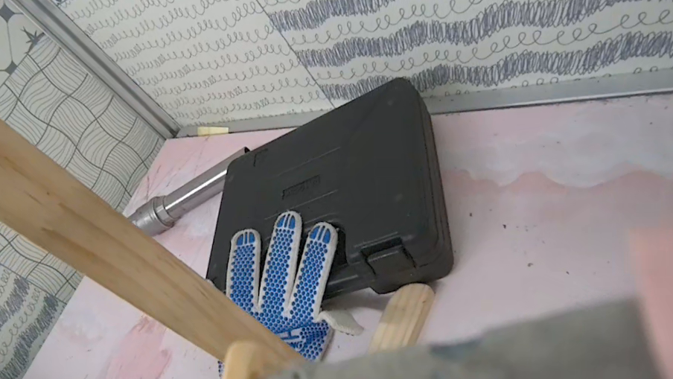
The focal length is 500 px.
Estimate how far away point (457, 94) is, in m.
0.534
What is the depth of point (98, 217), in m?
0.201
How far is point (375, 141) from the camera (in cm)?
45.3
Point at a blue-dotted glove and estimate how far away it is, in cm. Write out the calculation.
Pixel: (286, 301)
Endpoints: (226, 282), (324, 287)
Apparent size = √((324 − 226)² + (287 − 282)²) = 98 px
Physical size ≈ 8.9 cm
Distance = focal length × physical size / apparent size = 500 × 8.9 / 98 = 45.4 cm
